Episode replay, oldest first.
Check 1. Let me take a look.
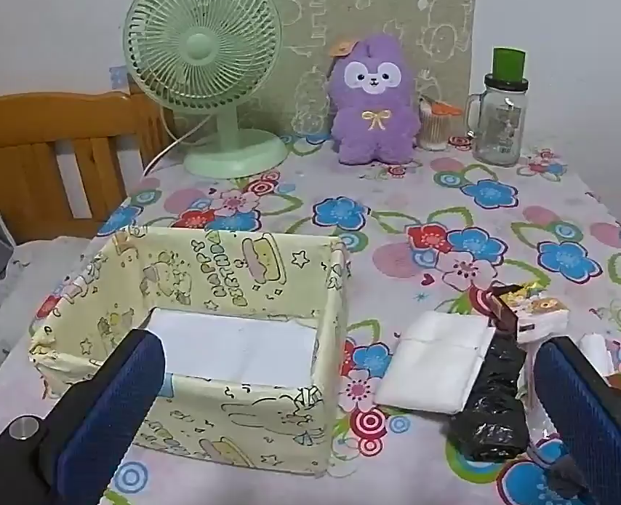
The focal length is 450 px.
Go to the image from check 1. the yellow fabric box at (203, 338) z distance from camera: 37.9 cm
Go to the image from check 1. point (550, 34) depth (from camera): 66.4 cm
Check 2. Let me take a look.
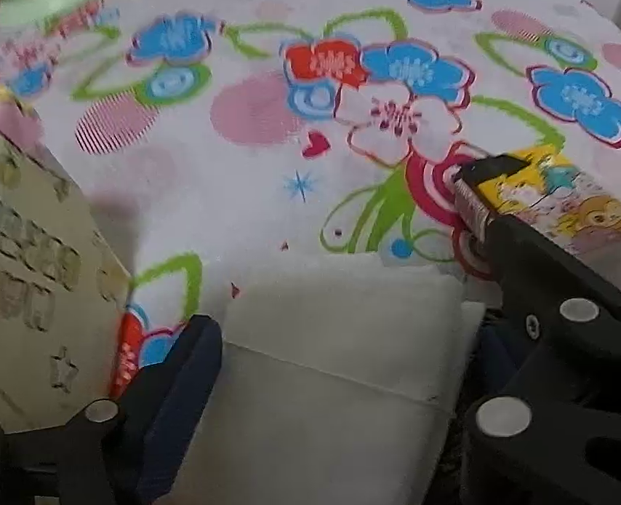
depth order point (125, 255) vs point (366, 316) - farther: point (125, 255)
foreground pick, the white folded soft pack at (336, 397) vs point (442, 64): the white folded soft pack at (336, 397)
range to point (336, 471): 9.8 cm
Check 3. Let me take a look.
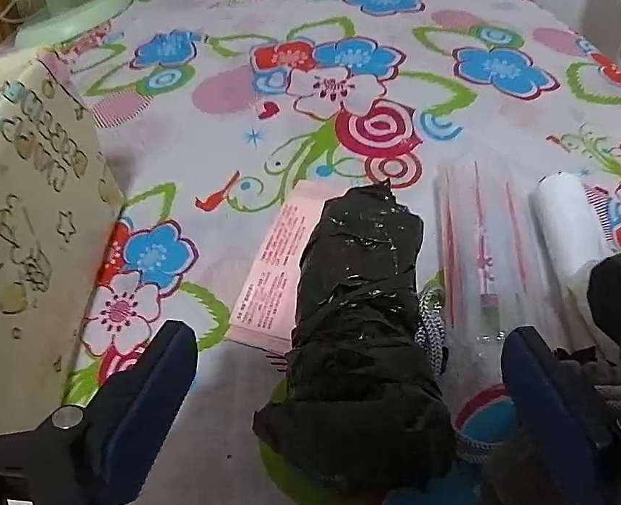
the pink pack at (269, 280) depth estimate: 18.2 cm
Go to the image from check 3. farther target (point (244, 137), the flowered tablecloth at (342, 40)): the flowered tablecloth at (342, 40)
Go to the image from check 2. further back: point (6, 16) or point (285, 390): point (6, 16)
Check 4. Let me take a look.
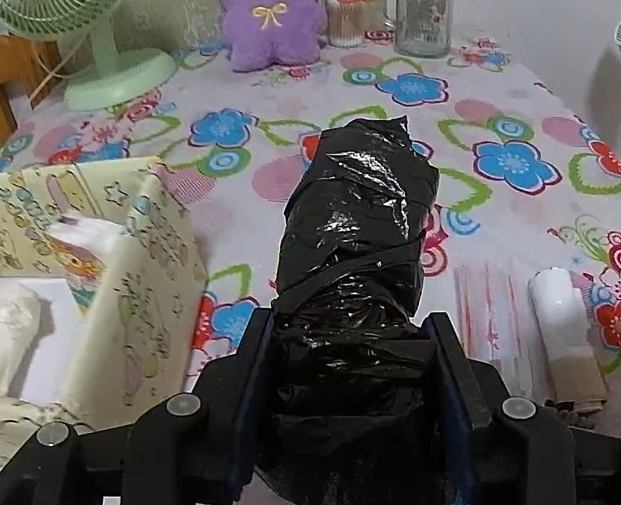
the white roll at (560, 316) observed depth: 22.7 cm
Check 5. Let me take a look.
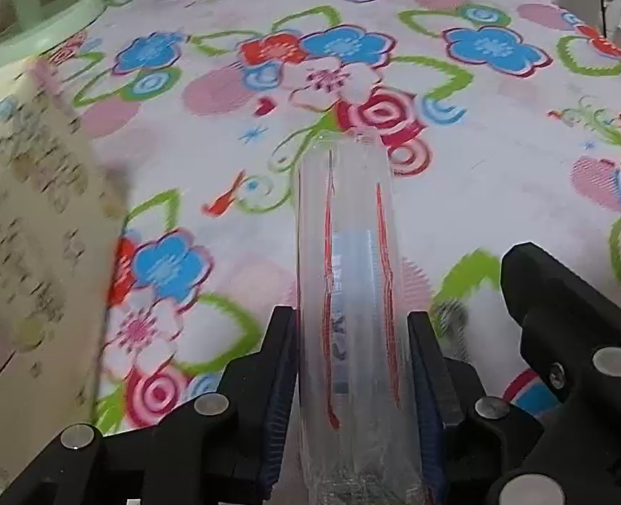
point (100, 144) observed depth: 26.6 cm
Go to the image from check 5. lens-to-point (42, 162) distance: 14.0 cm
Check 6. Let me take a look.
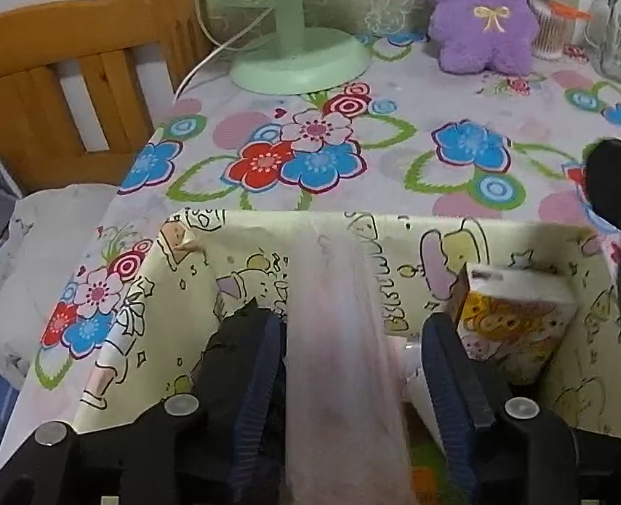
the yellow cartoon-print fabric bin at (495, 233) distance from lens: 17.8 cm
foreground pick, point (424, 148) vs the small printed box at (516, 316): the small printed box at (516, 316)
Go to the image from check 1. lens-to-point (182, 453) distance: 29.0 cm
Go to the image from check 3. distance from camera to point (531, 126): 24.2 cm
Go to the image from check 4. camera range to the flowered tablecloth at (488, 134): 39.5 cm
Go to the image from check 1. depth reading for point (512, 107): 61.7 cm
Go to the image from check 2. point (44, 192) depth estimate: 10.8 cm
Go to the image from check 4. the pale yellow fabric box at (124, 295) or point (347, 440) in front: point (347, 440)
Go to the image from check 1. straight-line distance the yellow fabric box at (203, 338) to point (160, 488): 14.3 cm
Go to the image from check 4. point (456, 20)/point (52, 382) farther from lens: point (456, 20)
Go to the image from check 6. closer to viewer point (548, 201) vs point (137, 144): point (548, 201)
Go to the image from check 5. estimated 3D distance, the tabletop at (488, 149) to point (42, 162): 20.7 cm
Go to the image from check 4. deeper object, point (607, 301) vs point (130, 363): point (607, 301)
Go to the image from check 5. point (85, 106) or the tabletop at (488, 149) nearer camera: the tabletop at (488, 149)
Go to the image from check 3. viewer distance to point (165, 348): 9.8 cm
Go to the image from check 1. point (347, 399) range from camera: 33.5 cm
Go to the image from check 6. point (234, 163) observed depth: 39.2 cm
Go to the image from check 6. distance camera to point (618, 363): 13.0 cm
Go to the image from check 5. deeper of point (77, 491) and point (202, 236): point (202, 236)
